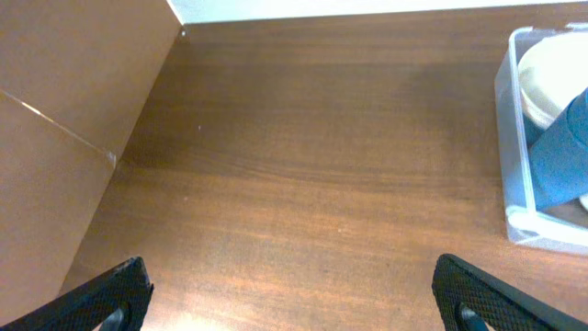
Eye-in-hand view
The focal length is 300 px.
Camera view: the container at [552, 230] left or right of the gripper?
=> right
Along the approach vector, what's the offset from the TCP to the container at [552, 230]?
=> about 18.8 cm
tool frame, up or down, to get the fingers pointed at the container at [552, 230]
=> down
